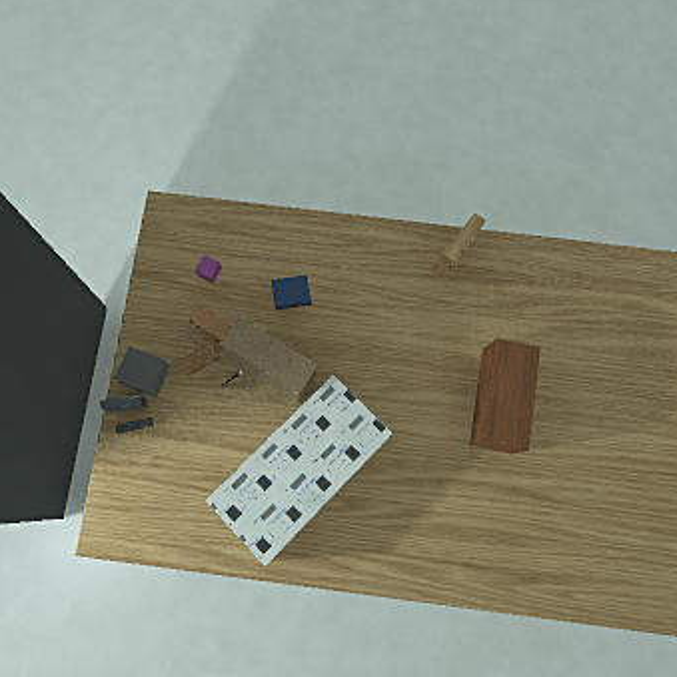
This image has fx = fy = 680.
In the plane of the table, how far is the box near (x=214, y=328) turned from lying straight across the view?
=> 33 degrees
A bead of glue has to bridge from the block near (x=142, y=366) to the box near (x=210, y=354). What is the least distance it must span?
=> 0.014 m
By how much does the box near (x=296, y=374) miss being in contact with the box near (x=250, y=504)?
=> 0.011 m
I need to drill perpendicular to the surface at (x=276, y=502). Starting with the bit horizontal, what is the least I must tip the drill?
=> 90 degrees
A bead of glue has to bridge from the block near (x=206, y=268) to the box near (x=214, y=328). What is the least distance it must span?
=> 0.041 m
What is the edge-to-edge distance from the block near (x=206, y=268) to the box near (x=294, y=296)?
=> 0.080 m
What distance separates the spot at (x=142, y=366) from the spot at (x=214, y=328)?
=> 0.116 m
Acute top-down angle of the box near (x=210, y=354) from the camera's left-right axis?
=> 30 degrees
